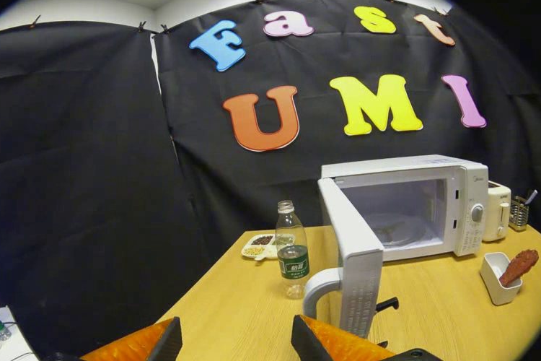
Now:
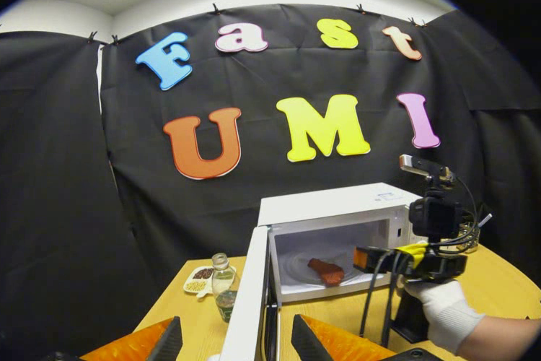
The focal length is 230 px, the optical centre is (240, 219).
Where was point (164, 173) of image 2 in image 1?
[225, 146]
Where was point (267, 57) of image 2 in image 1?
[314, 41]
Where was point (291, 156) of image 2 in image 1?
[347, 130]
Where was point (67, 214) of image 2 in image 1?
[128, 183]
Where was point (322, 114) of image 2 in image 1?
[374, 92]
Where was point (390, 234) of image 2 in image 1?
[448, 196]
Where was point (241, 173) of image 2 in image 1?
[299, 147]
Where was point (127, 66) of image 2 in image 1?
[181, 51]
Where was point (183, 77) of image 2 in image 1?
[238, 59]
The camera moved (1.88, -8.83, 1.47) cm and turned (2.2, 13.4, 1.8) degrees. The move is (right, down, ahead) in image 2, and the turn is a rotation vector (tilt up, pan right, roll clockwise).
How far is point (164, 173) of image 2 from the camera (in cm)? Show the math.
In image 1: (225, 146)
Lens distortion: too large to triangulate
Depth by eye ≈ 82.2 cm
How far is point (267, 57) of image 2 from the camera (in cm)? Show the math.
In image 1: (314, 41)
Lens distortion: too large to triangulate
Depth by eye ≈ 69.7 cm
